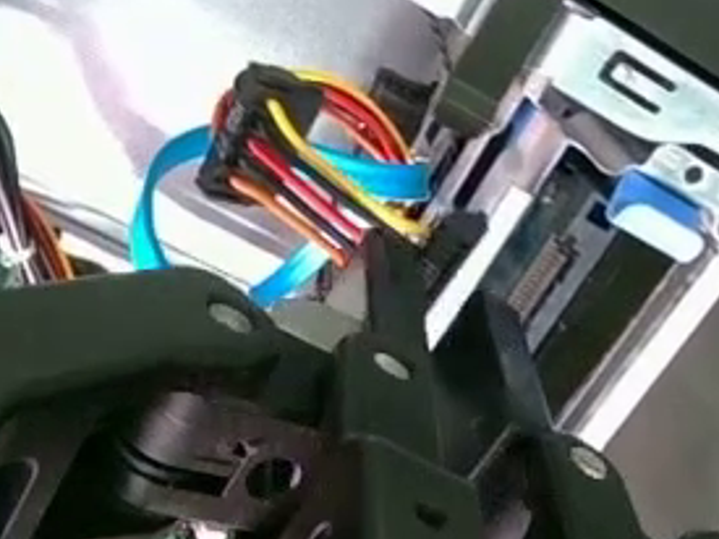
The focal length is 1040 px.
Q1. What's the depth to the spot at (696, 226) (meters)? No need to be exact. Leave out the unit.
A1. 0.18

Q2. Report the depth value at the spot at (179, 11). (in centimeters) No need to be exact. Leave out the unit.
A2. 32

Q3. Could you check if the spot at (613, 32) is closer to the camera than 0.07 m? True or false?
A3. false

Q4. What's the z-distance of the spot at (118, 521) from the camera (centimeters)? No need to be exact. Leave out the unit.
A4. 10

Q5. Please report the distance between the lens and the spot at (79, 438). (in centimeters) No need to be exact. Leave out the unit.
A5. 9

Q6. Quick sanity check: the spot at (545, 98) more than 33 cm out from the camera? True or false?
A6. false

